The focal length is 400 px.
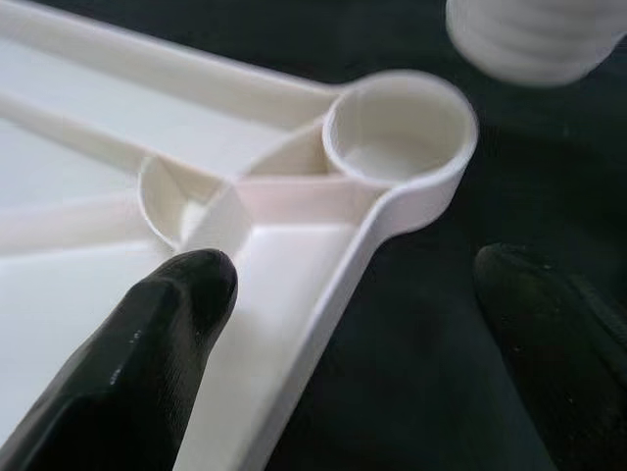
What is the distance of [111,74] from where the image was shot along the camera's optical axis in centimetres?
20.0

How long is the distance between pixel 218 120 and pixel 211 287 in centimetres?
10.8

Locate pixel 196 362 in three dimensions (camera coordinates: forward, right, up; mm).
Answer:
(76, -24, -24)

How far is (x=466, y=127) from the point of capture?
0.411 ft

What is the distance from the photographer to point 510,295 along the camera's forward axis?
8.1 cm

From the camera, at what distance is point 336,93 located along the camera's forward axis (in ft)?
0.494

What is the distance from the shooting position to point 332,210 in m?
0.136

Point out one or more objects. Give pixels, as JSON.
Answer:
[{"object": "round corner socket", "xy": [397, 128]}]

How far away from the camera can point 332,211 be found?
136 millimetres

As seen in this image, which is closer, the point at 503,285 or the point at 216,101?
the point at 503,285

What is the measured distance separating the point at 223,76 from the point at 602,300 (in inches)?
6.22

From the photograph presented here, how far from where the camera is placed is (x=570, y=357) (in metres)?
0.065

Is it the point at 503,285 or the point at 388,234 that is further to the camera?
the point at 388,234

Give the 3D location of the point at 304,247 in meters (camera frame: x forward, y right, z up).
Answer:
(0.138, -0.006, -0.004)

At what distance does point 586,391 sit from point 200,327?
0.068m

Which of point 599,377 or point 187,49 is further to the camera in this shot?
point 187,49

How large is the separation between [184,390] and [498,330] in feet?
0.214

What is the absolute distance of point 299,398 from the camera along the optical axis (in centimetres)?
10.1
